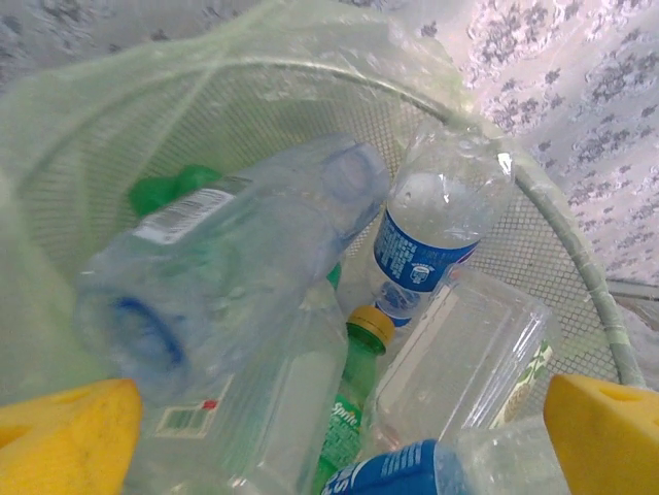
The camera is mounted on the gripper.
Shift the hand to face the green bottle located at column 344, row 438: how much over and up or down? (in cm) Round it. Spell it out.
Right zero centimetres, then down ten centimetres
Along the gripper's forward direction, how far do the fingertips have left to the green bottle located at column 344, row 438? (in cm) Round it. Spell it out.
Seven centimetres
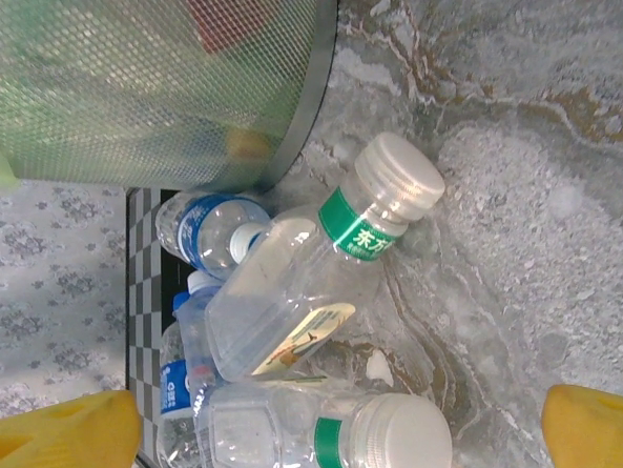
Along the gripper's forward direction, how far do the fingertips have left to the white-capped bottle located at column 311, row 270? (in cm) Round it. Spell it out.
Eleven centimetres
